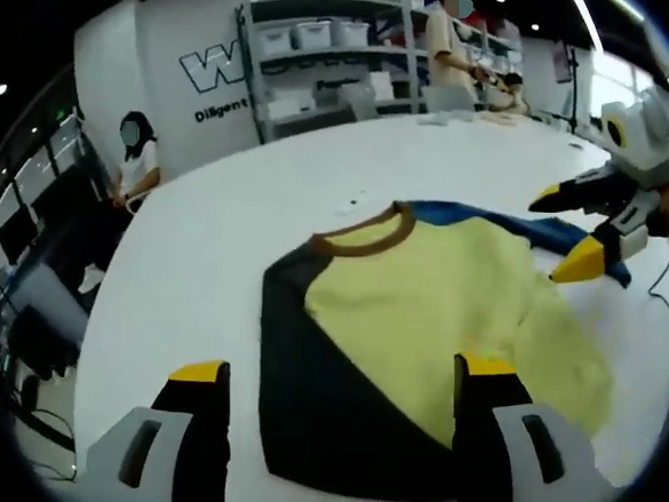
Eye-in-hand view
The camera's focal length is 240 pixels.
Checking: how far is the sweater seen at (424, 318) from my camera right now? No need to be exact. Close to 19 centimetres.
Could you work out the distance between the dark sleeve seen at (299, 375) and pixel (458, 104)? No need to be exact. I get 151 centimetres.
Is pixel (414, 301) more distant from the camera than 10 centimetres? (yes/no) yes
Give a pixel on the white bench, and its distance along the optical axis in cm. (196, 272), 29 centimetres
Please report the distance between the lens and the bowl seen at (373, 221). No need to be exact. I don't see any bowl in this image.
